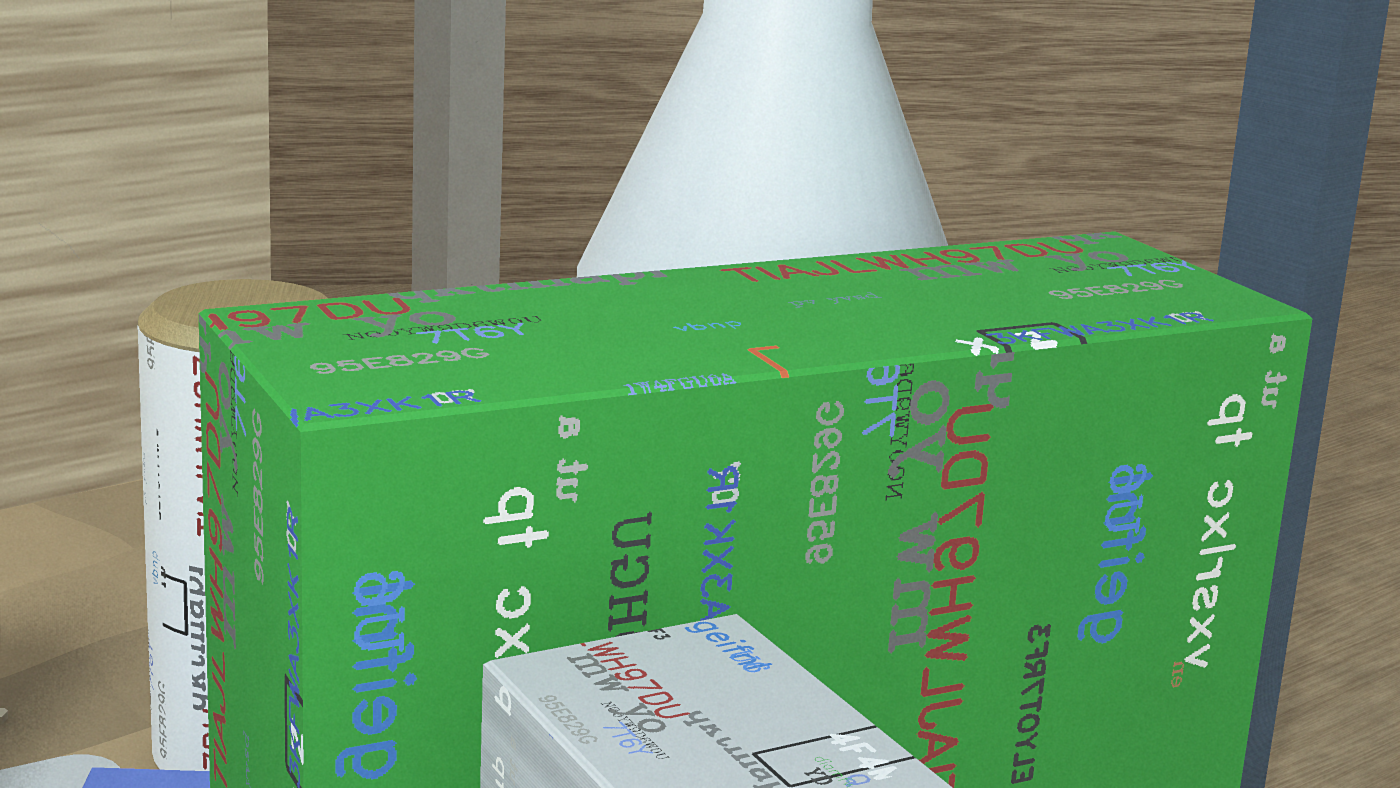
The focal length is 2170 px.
Comparing pixel (1066, 557) with pixel (1308, 445), the object at greater depth is pixel (1308, 445).
By my estimate, pixel (808, 486) is 0.320 m from the camera.
The camera sees pixel (1253, 630) at a depth of 0.372 m.
Pixel (417, 268) appears at a camera distance of 2.332 m.
The distance from the camera to pixel (1050, 671) is 0.354 m.
Pixel (982, 345) is at a depth of 0.329 m.
